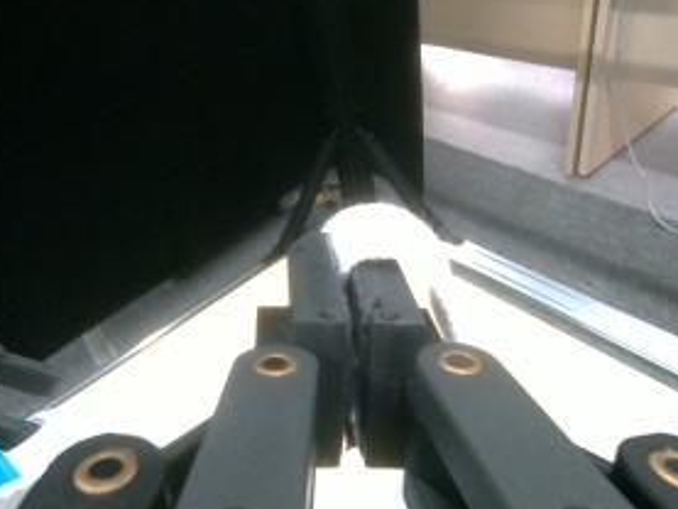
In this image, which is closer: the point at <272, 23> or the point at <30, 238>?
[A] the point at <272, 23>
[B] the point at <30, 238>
[B]
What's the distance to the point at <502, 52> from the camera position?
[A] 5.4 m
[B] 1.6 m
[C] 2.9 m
[B]
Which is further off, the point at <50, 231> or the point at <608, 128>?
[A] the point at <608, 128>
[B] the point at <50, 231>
[A]
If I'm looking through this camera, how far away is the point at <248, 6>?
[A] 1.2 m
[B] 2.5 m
[A]
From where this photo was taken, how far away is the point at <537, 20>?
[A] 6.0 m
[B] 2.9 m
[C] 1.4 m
[C]
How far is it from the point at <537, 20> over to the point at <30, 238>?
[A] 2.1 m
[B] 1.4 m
[B]
